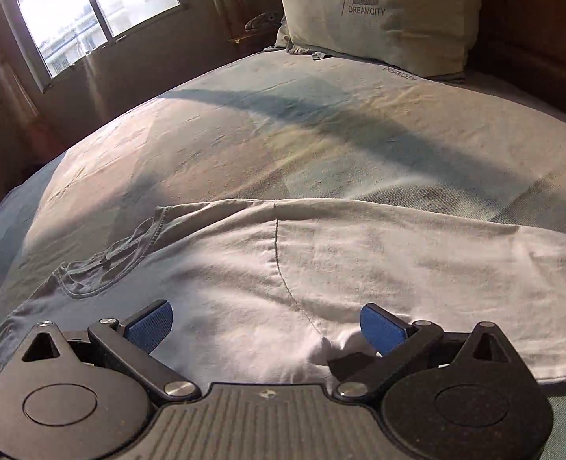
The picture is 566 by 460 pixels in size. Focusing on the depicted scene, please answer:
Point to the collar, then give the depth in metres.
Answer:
(108, 256), 0.310 metres

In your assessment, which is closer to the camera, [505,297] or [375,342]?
[375,342]

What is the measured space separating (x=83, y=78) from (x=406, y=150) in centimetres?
247.7

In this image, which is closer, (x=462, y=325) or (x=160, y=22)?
(x=462, y=325)

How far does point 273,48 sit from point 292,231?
1.247 meters

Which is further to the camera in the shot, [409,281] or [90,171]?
[90,171]

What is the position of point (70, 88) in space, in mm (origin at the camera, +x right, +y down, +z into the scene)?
(-1685, -1165, 1697)

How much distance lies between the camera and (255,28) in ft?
4.433

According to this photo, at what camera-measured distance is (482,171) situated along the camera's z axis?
9.71 inches

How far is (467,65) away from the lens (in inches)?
17.22

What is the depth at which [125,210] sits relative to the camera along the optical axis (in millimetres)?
389

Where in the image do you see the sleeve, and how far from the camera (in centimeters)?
(454,276), 18.1 centimeters

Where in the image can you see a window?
[92,13]

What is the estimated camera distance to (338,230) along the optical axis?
24.6 centimetres

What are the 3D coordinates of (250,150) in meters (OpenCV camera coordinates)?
(-0.044, -0.110, 0.397)

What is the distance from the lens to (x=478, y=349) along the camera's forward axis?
0.071 metres

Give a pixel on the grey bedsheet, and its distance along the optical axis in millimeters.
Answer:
(297,135), 393 millimeters

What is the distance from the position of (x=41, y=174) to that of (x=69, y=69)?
131.0 cm

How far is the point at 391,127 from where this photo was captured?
34.6 centimetres

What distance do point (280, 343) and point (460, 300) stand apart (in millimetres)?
124

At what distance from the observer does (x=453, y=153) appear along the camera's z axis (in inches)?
11.02
